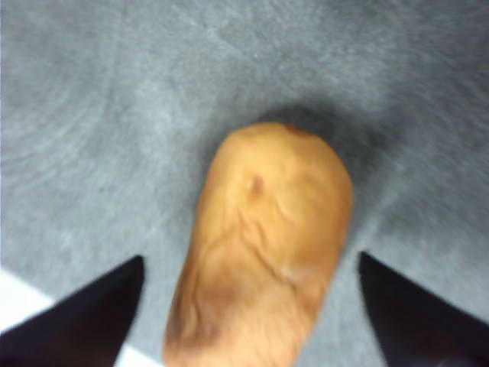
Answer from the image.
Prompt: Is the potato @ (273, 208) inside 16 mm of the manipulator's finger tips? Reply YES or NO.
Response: NO

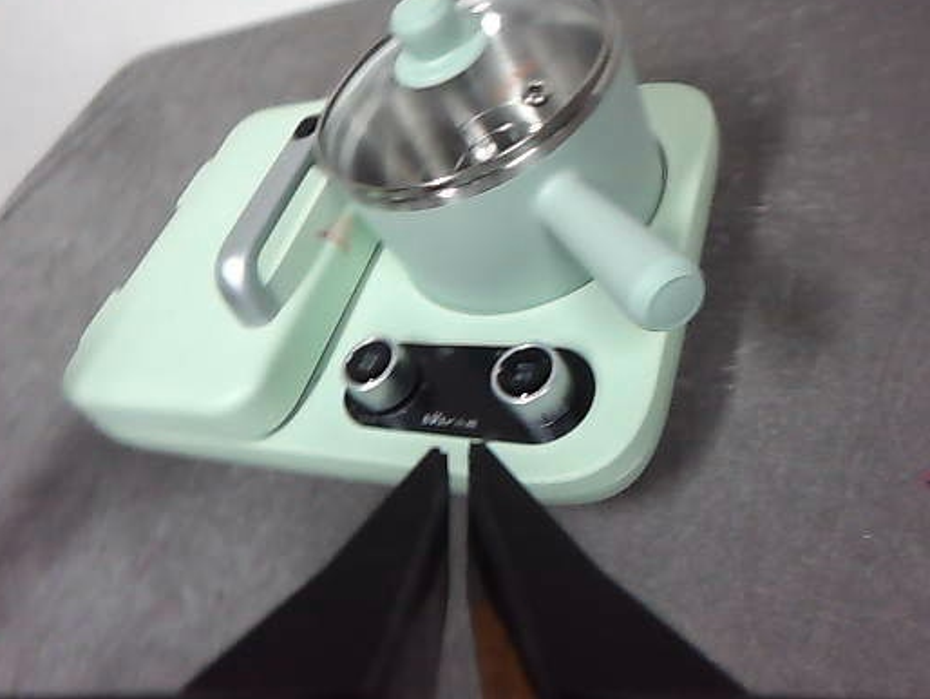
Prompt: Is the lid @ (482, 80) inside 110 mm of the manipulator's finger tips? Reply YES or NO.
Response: NO

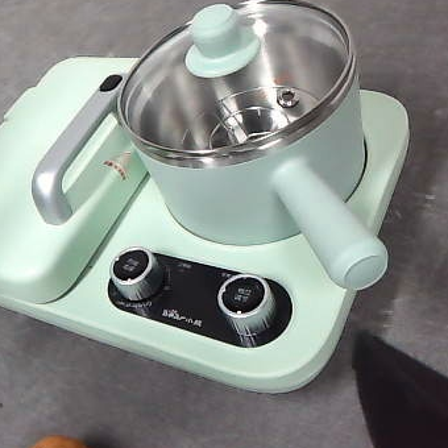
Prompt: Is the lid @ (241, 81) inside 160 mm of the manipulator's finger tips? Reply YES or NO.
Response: NO

